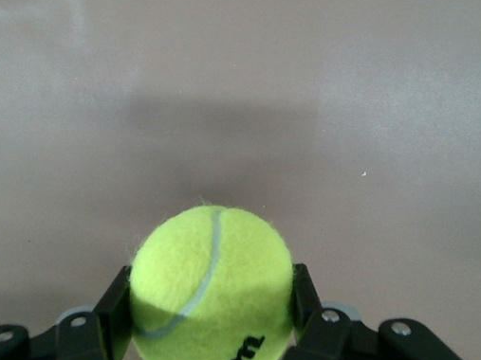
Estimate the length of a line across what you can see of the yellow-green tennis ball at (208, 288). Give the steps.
Actual size: about 5.9 cm
Opposite edges: (131, 288), (290, 288)
Size in pixels = 290 - 131 = 159 px
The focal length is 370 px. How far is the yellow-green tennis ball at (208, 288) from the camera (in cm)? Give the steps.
Depth = focal length * actual size / size in pixels = 370 * 5.9 / 159 = 13.7 cm
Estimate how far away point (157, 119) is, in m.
0.411
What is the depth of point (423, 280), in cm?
36.1
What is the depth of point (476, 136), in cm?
34.0
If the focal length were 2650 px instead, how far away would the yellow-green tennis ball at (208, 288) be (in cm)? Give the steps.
Depth = focal length * actual size / size in pixels = 2650 * 5.9 / 159 = 98.3 cm
